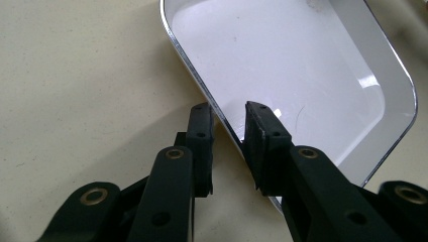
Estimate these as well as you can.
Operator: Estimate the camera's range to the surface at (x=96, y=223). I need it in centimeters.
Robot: 4.9 cm.
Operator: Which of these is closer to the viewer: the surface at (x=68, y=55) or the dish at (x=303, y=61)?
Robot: The surface at (x=68, y=55).
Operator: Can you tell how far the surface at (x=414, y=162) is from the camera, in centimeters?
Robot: 17.0 cm.
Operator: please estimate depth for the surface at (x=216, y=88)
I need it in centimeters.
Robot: 13.1 cm.
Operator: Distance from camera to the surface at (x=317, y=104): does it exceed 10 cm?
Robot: Yes.
